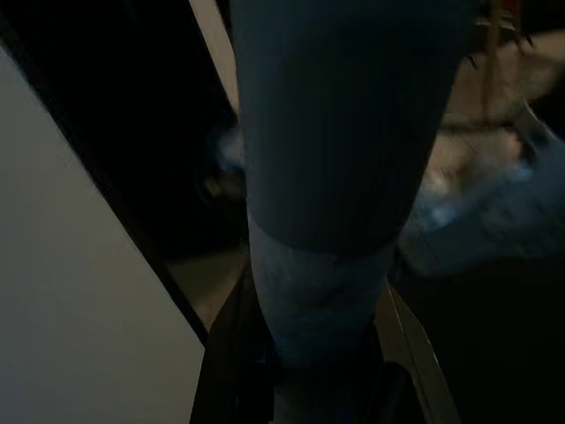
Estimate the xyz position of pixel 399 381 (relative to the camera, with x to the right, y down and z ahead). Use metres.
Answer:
(0.021, 0.031, 0.065)

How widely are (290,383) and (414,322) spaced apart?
0.03 meters

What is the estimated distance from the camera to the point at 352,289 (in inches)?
2.38

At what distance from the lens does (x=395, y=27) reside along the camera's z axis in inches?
1.67

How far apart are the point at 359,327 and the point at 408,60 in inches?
1.89

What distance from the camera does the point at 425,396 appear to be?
2.46 inches

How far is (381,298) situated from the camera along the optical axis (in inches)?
2.95

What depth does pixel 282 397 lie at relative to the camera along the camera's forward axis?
0.263 feet

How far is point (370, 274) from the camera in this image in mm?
60

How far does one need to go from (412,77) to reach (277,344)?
0.174 ft

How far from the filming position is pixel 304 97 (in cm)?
4.7

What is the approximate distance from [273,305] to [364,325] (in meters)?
0.02

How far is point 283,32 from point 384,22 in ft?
0.04

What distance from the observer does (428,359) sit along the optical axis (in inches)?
2.64

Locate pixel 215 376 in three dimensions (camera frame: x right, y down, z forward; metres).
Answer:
(-0.012, 0.029, 0.062)

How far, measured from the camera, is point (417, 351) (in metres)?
0.07

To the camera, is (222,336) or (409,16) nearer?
(409,16)

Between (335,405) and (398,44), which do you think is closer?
(398,44)

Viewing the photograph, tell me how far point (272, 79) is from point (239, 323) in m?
0.04

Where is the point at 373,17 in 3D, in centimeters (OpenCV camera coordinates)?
(1.0, -2.3, 4.2)

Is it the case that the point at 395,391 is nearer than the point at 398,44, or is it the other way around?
the point at 398,44
